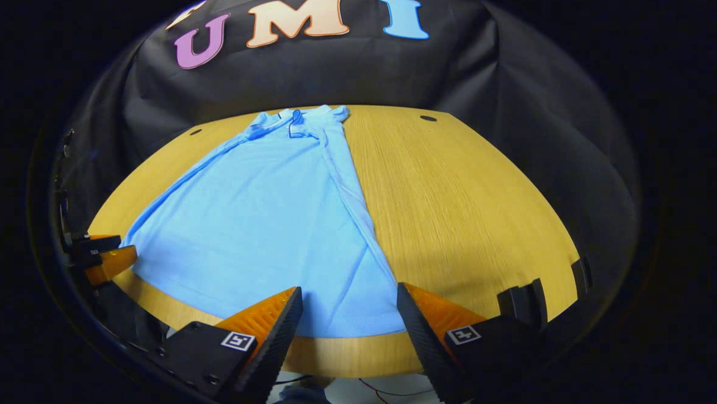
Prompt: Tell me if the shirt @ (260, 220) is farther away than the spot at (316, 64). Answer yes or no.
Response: no

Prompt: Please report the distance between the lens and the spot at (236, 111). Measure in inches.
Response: 22.8

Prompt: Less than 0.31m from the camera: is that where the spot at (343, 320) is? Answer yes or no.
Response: yes

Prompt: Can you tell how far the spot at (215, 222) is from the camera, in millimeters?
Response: 195

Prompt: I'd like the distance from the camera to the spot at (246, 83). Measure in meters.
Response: 0.498

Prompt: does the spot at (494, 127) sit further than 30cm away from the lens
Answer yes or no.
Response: yes

